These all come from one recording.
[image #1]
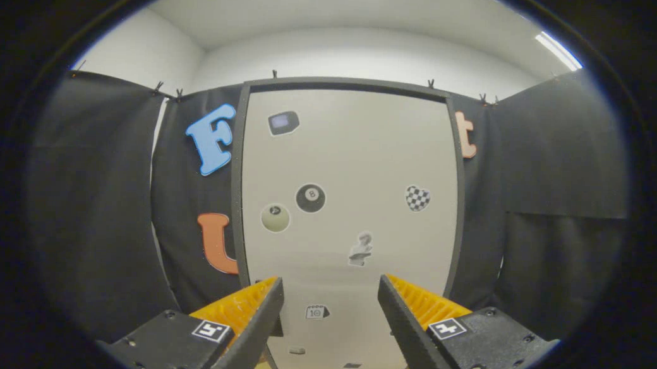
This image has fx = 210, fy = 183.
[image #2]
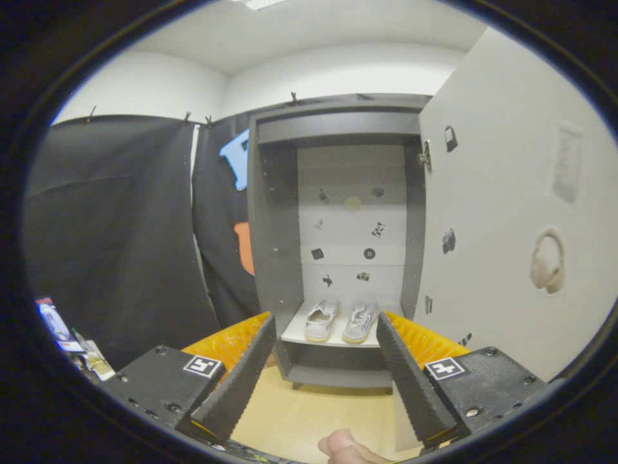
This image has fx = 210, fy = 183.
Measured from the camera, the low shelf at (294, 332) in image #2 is 53.2 cm away.
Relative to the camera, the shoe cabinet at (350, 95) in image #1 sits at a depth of 33.9 cm.
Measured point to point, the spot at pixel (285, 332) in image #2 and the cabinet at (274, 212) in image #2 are 38.5 cm apart.
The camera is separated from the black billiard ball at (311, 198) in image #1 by 32.0 cm.
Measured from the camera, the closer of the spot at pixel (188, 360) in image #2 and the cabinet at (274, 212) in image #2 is the spot at pixel (188, 360) in image #2.
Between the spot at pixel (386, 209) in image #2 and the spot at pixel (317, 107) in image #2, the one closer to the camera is the spot at pixel (317, 107) in image #2.
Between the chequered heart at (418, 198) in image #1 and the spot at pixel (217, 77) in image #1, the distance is 142.8 cm.
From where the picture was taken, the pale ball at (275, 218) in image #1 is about 31.4 cm away.
